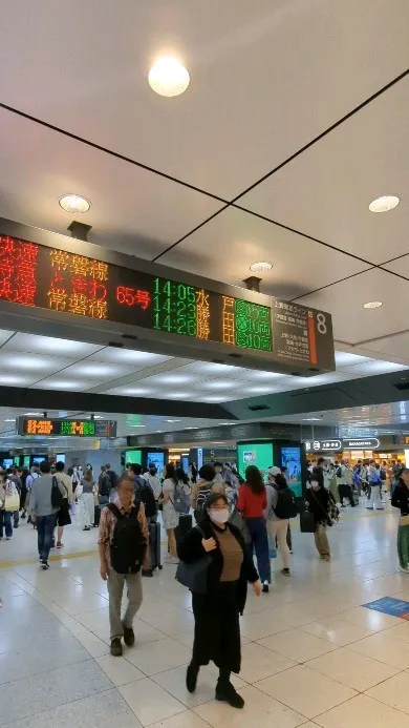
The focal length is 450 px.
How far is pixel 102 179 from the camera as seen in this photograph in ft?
8.84

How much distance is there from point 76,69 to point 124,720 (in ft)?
12.2

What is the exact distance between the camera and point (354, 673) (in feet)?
11.7

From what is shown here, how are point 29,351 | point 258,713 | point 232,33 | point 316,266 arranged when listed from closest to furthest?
point 232,33 < point 258,713 < point 316,266 < point 29,351

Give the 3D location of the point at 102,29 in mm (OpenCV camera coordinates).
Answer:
(-402, -1310, 1775)

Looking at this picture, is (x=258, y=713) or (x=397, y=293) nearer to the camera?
(x=258, y=713)

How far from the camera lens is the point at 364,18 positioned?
5.76 ft

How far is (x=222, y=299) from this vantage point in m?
3.49

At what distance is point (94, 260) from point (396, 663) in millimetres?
3989

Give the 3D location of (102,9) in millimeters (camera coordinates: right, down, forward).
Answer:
(-385, -1330, 1701)

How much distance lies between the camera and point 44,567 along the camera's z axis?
7.31m

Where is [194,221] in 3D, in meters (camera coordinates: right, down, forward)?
(-0.07, -1.01, 3.20)

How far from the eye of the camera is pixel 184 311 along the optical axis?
3264 mm

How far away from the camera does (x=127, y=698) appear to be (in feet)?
10.6

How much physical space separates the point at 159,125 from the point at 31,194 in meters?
1.07

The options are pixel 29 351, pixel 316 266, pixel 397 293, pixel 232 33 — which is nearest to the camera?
pixel 232 33

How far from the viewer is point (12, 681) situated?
352 centimetres

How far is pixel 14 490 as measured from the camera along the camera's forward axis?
1046 centimetres

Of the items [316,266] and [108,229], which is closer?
[108,229]

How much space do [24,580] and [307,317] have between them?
5.63 m

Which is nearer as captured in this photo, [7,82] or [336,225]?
[7,82]

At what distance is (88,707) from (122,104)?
3727 millimetres

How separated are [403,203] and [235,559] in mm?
2713
